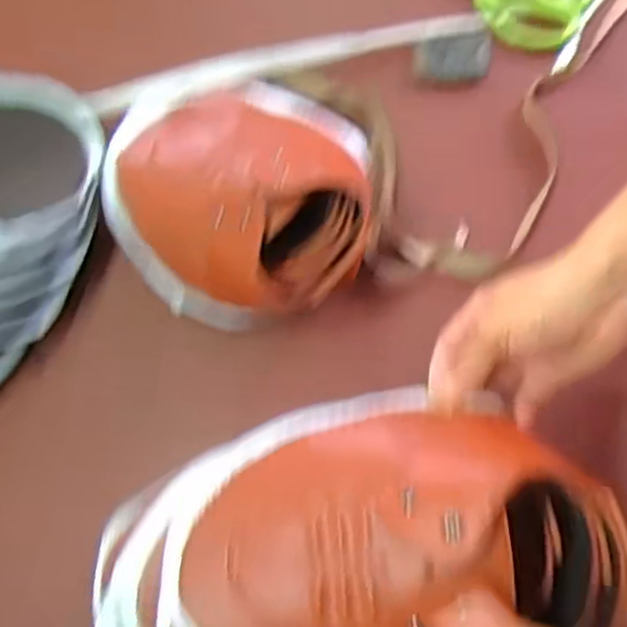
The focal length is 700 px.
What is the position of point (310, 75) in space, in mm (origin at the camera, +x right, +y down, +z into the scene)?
(-2, -223, 646)

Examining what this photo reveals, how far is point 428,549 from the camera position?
37.0 centimetres

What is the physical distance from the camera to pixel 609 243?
1.191 ft

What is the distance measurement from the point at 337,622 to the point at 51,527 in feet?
2.207

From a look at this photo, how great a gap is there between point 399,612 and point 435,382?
133 mm

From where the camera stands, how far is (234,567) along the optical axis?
1.345 ft

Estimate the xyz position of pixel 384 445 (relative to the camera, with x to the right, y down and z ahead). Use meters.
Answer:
(0.043, 0.078, 0.419)

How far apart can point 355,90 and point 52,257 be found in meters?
0.306

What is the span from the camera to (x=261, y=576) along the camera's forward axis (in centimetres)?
40.6

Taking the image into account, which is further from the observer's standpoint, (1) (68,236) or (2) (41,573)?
(2) (41,573)

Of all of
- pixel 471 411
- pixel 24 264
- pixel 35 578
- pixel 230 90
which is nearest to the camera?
pixel 471 411

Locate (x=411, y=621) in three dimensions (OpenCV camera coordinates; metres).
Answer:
(0.052, 0.161, 0.373)

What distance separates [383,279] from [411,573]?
27.1 cm

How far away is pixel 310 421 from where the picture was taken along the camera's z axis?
1.444 feet

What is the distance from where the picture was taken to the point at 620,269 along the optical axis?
36.2cm

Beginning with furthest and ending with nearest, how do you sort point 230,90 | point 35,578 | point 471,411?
point 35,578, point 230,90, point 471,411

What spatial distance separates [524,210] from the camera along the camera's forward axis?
24.31 inches

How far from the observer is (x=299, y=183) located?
1.722ft

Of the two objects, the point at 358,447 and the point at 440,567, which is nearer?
the point at 440,567

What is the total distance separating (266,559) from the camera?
407 mm

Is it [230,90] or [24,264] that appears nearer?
[24,264]

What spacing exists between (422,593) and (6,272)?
391 mm

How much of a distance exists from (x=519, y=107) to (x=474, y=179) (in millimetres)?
84
